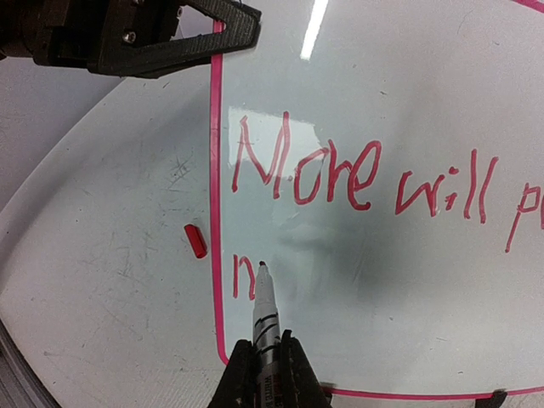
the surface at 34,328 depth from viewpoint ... 10.8 inches
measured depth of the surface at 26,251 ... 13.7 inches
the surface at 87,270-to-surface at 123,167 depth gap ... 3.7 inches
